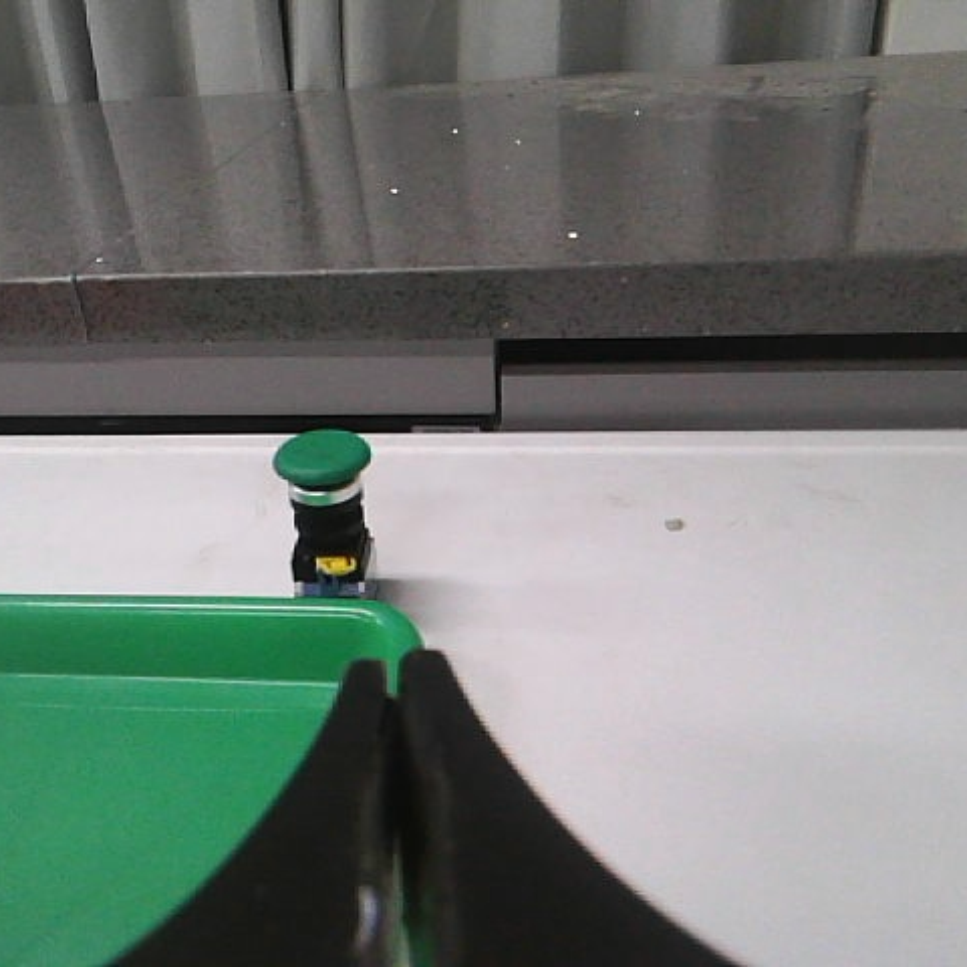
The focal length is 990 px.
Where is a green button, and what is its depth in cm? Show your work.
Position in the image: (319, 458)
Endpoints: (274, 459), (369, 459)
Size in the image = 369 - 274 = 95 px
Physical size ≈ 3.7 cm
Distance = focal length × physical size / size in the image = 990 × 3.7 / 95 = 38.6 cm
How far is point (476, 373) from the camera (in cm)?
55.0
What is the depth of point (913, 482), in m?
0.482
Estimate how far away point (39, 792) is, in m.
0.345
